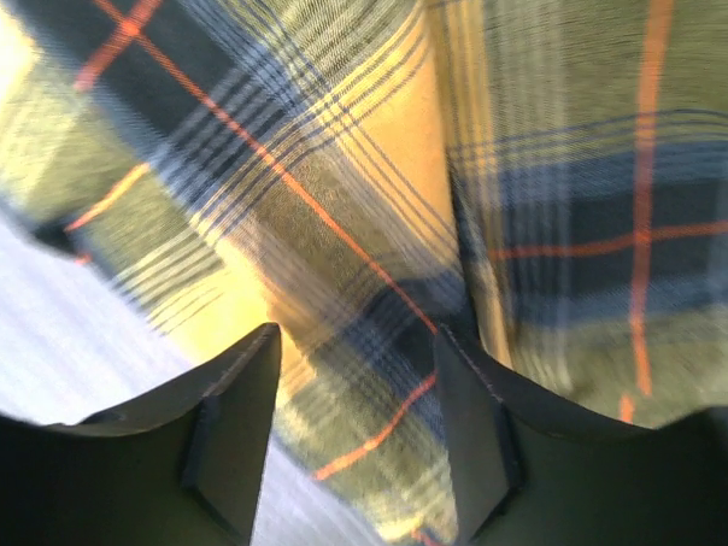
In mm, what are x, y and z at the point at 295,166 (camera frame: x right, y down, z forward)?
(-18, -28, 124)

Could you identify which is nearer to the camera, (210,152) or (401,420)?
(210,152)

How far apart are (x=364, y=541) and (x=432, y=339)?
0.594 feet

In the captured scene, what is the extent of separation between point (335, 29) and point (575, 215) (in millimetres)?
78

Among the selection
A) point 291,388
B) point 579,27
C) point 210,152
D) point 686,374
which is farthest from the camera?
point 291,388

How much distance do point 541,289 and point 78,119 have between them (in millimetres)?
138

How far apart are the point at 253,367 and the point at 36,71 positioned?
0.095m

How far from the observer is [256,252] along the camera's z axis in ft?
0.448

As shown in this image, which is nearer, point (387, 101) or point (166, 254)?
point (387, 101)

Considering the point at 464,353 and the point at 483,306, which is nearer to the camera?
the point at 464,353

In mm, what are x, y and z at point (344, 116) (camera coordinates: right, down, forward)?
(-5, -37, 113)

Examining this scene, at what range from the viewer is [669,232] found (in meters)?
0.129

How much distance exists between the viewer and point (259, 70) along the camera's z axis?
111 mm

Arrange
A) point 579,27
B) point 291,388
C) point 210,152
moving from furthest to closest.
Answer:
point 291,388 → point 210,152 → point 579,27

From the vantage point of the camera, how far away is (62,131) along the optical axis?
12.9cm

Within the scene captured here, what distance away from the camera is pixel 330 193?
12.6cm

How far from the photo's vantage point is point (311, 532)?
0.898 ft

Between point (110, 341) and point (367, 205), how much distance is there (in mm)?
162

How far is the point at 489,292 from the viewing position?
13.9cm

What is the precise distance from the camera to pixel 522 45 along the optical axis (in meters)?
0.104

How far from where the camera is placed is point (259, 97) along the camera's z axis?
114 millimetres

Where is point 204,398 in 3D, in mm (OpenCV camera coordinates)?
(-29, 23, 85)

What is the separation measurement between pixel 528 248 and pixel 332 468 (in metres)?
0.119
